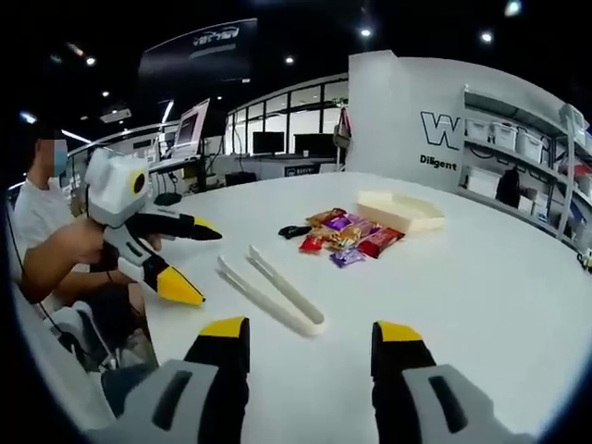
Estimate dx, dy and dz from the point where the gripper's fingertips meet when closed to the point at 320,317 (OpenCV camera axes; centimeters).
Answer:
(0.1, 1.5, 2.5)

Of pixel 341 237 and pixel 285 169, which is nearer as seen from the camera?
pixel 341 237

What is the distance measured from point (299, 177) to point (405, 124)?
2183mm

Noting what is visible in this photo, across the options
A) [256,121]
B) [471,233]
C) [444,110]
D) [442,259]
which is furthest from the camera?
[256,121]

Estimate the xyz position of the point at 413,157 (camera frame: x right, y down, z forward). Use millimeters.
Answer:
(1432, -1012, 2183)

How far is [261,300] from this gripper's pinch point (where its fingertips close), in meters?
0.073

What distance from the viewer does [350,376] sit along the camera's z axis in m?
0.106

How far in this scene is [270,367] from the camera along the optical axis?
4.42 inches

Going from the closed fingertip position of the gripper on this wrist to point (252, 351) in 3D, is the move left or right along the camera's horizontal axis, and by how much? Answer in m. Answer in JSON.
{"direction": "left", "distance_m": 0.051}

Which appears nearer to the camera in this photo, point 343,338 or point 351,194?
point 343,338

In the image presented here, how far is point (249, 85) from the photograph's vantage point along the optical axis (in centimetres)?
373.5

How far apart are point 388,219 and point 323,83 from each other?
4.027m

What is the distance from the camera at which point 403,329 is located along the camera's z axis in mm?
81

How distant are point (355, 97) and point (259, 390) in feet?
10.120

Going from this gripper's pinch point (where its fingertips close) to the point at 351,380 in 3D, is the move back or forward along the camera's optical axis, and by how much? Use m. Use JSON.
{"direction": "back", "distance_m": 0.025}

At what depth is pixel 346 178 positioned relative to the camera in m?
0.881

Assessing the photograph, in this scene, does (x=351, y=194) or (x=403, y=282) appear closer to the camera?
(x=403, y=282)

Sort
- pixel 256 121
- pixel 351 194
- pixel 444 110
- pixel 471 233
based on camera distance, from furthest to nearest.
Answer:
pixel 256 121 → pixel 444 110 → pixel 351 194 → pixel 471 233

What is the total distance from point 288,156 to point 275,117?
2.494m

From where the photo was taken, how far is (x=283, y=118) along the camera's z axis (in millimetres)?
3954

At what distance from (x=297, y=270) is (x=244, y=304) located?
77 millimetres

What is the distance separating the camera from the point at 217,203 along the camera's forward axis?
46.6 centimetres

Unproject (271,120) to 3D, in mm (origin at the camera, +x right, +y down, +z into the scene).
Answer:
(-853, -2796, 4206)

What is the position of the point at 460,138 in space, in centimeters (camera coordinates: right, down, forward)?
(191.9, -118.4, 163.4)

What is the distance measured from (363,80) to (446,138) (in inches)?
55.47

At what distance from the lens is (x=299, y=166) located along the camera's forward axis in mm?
2296

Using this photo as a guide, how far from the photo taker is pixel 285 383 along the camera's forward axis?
0.332ft
